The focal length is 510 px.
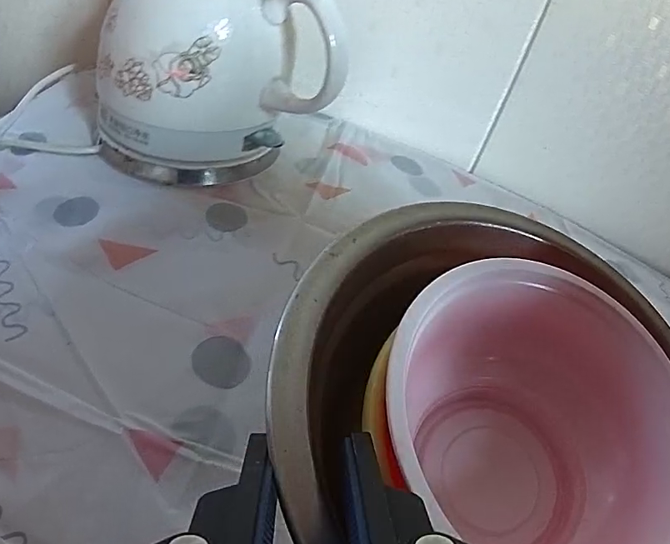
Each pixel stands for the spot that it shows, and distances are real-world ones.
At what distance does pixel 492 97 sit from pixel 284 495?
0.440m

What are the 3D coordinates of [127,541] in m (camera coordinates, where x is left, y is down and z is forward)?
(0.084, 0.109, 0.176)

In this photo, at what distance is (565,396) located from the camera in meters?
0.171

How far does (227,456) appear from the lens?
0.716ft

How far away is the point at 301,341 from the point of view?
0.414 ft

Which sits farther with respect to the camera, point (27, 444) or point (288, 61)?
point (288, 61)

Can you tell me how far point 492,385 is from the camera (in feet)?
0.576

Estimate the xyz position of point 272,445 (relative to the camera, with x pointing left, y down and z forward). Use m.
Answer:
(0.013, 0.037, 0.105)

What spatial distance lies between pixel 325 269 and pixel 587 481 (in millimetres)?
121

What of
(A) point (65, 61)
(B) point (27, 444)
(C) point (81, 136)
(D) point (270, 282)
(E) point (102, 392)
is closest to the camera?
(B) point (27, 444)

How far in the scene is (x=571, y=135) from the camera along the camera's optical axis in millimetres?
455

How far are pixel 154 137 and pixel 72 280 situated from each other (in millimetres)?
121

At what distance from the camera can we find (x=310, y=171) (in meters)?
0.409

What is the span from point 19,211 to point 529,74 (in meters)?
0.434

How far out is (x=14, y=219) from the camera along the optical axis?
28.5cm

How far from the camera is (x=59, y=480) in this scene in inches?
7.26

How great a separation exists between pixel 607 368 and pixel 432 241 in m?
0.079

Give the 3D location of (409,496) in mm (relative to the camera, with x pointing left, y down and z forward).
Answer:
(-15, 43, 92)

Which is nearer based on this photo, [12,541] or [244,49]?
[12,541]

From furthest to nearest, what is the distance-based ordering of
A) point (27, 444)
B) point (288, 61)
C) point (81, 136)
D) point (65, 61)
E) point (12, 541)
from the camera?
point (65, 61) > point (81, 136) > point (288, 61) > point (27, 444) > point (12, 541)

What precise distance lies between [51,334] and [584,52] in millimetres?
474

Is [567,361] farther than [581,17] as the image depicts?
No

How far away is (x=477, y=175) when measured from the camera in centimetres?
50.3
